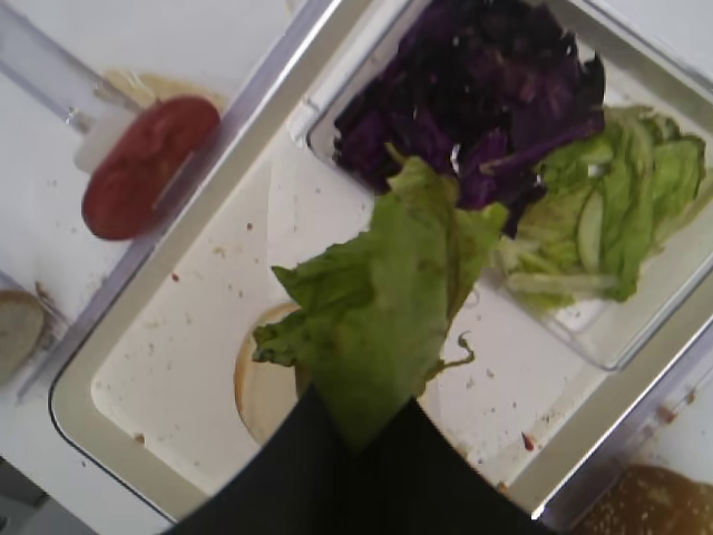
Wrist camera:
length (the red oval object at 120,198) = 8.3 centimetres
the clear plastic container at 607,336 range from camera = 30.1 centimetres
